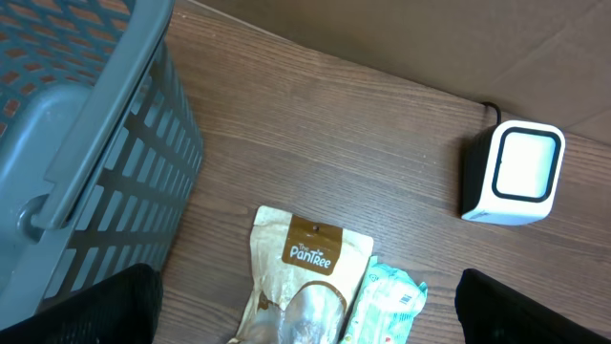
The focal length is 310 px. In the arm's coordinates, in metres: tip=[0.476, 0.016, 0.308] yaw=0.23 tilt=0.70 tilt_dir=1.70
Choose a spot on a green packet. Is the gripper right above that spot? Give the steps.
Green packet: at (391, 299)
Where the gripper would land: (284, 258)
Error right in the image ≈ 0.130 m
Error up in the image ≈ -0.048 m
Image right, in the arm's axes = (cos(yaw), sin(yaw)) = (cos(0.23), sin(0.23)) = (0.974, 0.228)
Image up, in the arm's axes = (-sin(yaw), cos(yaw)) = (-0.228, 0.974)
Move = error right · image right + error up · image up = 0.130 · (0.974, 0.228) + (-0.048) · (-0.228, 0.974) = (0.138, -0.017) m
Goal = tip + move = (0.476, 0.016) + (0.138, -0.017) = (0.614, -0.001) m
Distance to move = √(0.138² + (-0.017)²) = 0.139 m
Lined up (within 0.02 m)? 0.139 ≥ 0.02, so no
